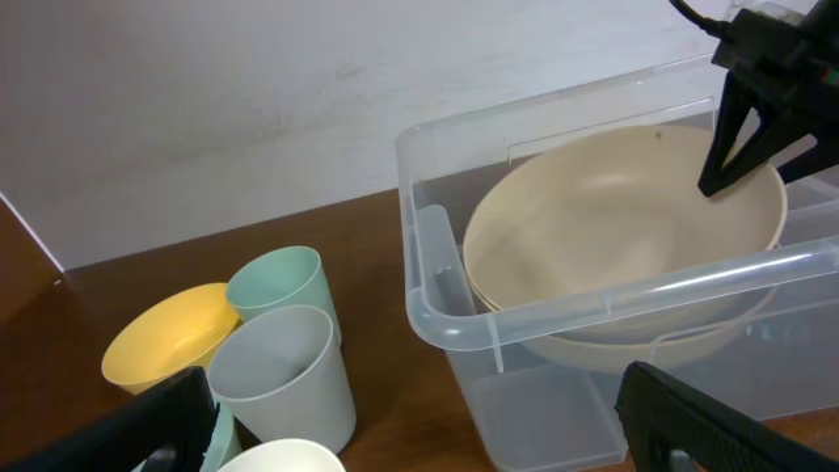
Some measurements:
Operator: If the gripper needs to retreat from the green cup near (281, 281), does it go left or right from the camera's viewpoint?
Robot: Right
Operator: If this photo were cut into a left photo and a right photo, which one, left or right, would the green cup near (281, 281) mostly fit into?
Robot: Left
